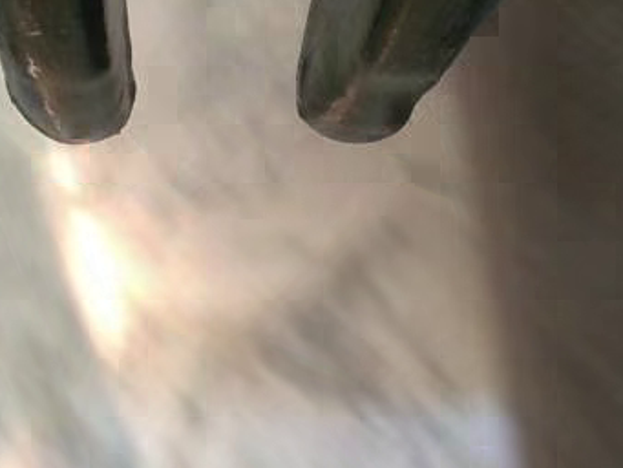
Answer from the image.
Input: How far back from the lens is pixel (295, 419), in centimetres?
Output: 97.6 cm.
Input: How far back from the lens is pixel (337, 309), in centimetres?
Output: 88.9 cm.
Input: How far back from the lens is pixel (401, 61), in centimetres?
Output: 7.4 cm.
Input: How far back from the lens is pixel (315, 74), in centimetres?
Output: 8.9 cm.
